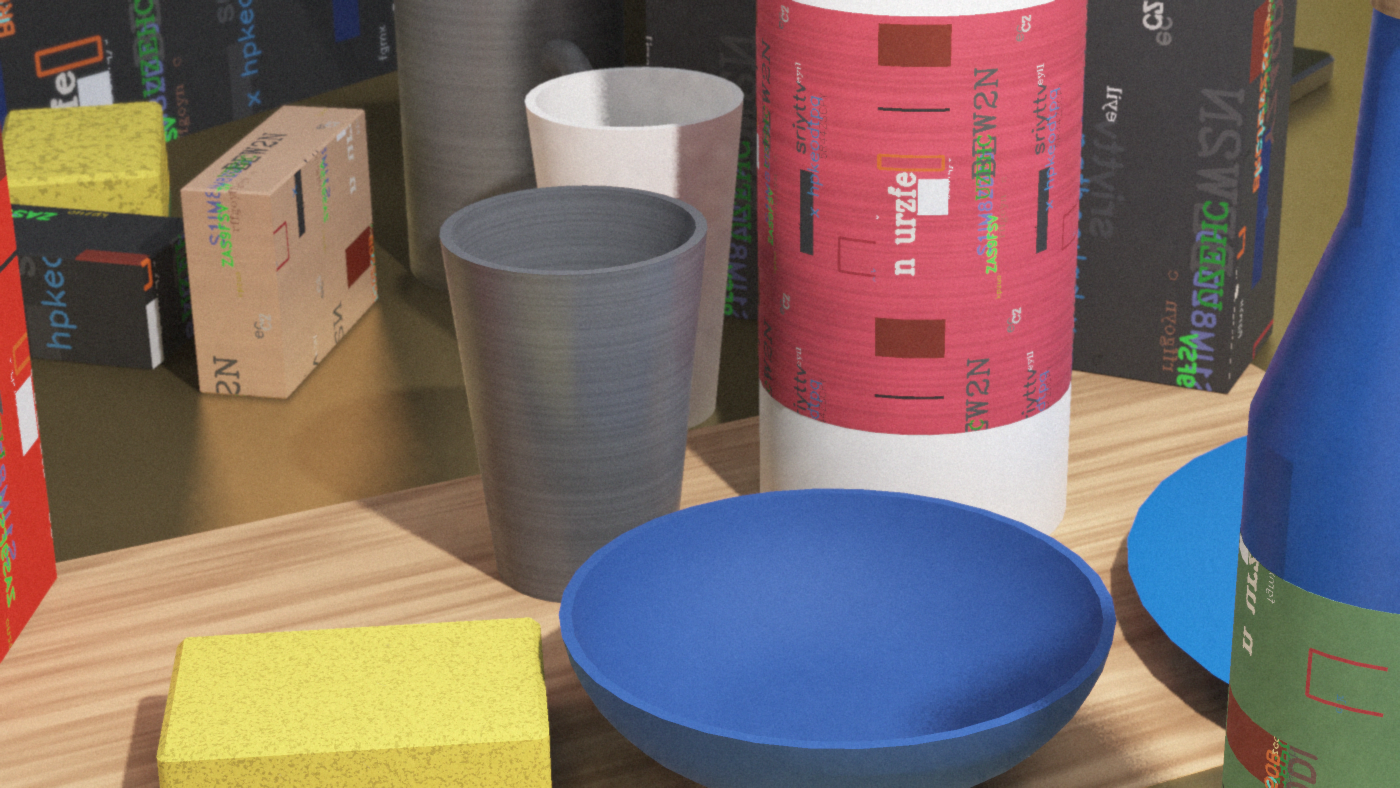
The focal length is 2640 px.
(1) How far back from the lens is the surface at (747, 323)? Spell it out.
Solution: eighty-nine centimetres
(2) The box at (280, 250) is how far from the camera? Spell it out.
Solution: eighty-two centimetres
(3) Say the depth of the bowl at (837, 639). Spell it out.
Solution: sixty-seven centimetres
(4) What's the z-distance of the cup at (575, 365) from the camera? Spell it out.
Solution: sixty-seven centimetres
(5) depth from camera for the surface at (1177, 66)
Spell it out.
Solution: eighty centimetres
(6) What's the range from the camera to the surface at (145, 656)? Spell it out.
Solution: sixty-eight centimetres
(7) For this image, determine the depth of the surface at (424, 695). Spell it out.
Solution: sixty-one centimetres
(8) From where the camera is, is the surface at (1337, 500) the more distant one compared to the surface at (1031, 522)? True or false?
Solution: false
